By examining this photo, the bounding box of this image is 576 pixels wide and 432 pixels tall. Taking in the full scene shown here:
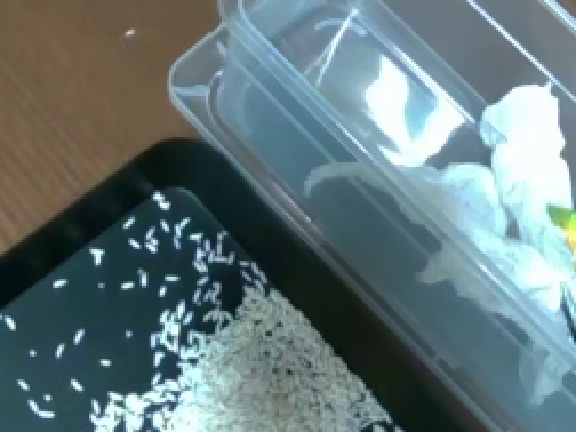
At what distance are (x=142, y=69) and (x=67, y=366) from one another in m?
0.159

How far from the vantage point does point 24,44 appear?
381mm

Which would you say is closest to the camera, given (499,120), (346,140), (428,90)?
(346,140)

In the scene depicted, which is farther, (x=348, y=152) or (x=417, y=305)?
(x=417, y=305)

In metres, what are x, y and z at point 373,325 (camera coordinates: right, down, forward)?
(0.043, 0.055, 0.380)

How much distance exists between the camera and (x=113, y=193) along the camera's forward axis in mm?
360

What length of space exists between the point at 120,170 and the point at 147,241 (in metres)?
0.037

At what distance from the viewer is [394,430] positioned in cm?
36.7

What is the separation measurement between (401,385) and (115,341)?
141 millimetres

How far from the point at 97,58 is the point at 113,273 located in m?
0.118

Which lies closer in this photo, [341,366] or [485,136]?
[341,366]

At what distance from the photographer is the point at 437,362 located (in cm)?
38.2

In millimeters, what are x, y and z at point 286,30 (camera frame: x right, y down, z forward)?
(-1, -105, 415)

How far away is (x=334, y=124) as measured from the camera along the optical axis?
11.84 inches

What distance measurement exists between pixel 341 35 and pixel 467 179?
0.114 meters

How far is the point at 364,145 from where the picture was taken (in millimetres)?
302

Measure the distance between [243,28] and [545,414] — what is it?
23.5 centimetres

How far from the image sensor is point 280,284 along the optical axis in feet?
1.234

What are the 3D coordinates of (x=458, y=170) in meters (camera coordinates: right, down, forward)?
(0.092, -0.025, 0.404)

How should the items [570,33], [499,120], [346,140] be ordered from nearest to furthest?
[346,140] < [570,33] < [499,120]

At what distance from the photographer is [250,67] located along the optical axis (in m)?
0.322

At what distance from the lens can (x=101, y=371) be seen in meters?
0.340
